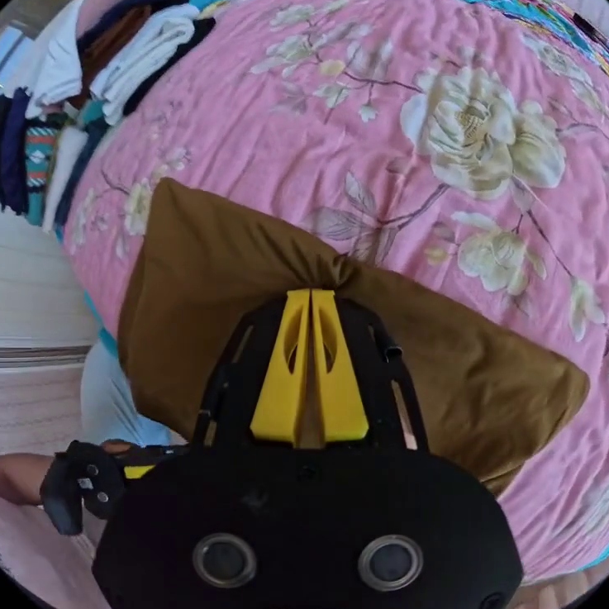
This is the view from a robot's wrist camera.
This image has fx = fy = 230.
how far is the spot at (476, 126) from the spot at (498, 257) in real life 0.123 m
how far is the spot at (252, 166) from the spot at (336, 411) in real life 0.220 m
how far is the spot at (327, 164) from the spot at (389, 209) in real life 0.068 m
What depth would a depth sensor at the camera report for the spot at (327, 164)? 0.173 m
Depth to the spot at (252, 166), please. 0.198 m
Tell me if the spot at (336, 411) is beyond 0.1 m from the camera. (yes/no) no
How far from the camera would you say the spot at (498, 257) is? 0.128 m
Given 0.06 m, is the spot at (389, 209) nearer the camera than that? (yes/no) no
